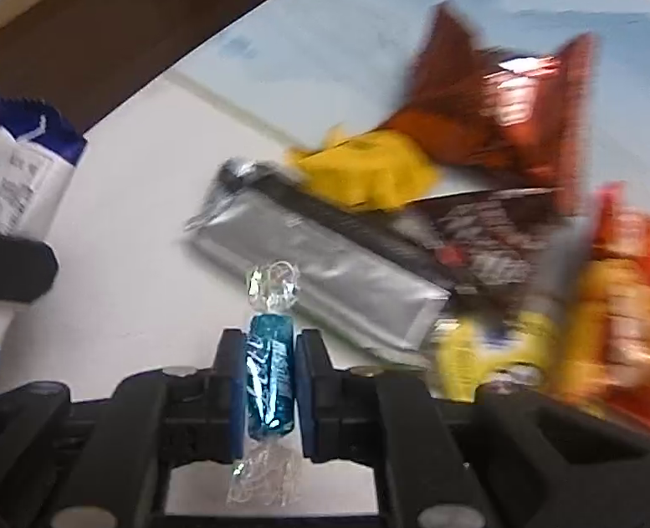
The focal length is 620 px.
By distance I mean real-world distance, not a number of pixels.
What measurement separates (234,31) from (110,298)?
0.186 meters

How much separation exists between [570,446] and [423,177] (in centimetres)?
20.2

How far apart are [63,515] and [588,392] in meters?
0.172

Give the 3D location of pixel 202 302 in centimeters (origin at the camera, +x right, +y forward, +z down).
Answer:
(-5.0, 25.2, 1.6)

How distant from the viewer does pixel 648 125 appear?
297mm

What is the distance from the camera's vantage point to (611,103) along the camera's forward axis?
1.003 feet

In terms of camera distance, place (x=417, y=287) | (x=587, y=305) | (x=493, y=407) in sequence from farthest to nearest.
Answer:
1. (x=417, y=287)
2. (x=587, y=305)
3. (x=493, y=407)

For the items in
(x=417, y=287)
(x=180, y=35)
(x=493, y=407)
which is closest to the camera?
(x=493, y=407)

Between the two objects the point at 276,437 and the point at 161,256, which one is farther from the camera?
the point at 161,256

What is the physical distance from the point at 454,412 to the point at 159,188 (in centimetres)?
22.5

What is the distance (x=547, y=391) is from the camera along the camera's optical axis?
0.666 feet

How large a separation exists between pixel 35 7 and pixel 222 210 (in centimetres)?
183.5

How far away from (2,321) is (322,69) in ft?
0.737

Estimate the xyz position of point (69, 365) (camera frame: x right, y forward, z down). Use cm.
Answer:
(-10.3, 23.7, 4.3)

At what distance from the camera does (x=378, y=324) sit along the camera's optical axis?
8.84 inches

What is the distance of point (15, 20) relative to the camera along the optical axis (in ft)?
5.450

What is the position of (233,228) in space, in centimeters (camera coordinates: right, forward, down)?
(-3.7, 25.0, -1.4)

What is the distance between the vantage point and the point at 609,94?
1.016ft

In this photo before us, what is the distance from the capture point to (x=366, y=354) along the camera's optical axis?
0.234 metres

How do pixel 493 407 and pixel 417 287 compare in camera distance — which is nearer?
pixel 493 407

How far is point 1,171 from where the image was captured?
17.1 centimetres

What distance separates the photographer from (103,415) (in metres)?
0.082

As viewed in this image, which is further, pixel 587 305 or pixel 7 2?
pixel 7 2
